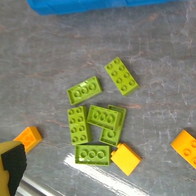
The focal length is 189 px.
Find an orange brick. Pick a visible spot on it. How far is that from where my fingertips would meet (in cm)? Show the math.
Where the fingertips would meet: at (118, 149), depth ≈ 9.3 cm
Orange brick: at (125, 158), depth ≈ 30.0 cm
Ahead = object depth − fingertip depth = 30.0 − 9.3 = 20.7 cm
Right of the fingertips ≈ 1.2 cm
Down from the fingertips ≈ 9.2 cm
Total distance = √(ahead² + right² + down²) = √(20.7² + 1.2² + 9.2²) = 22.7 cm
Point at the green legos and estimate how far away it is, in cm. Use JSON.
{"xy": [103, 117], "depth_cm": 32.6}
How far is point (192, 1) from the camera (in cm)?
33.7
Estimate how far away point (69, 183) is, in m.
0.33
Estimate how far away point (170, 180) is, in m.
0.29
